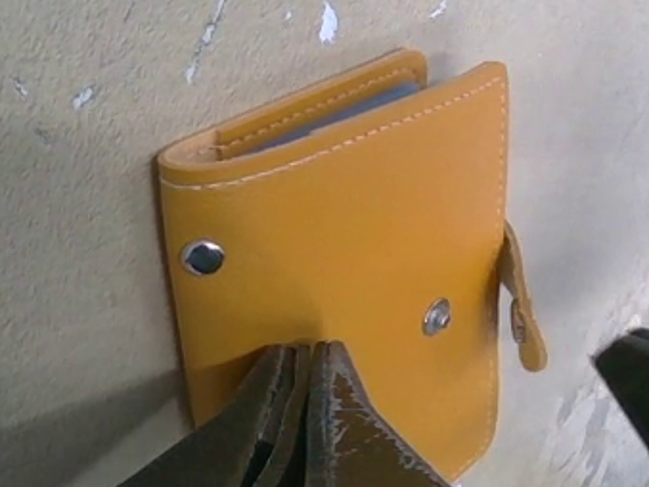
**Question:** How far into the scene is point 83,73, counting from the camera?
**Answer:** 0.116 m.

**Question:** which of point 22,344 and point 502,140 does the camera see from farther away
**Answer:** Point 502,140.

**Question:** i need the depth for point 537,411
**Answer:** 0.295 m.

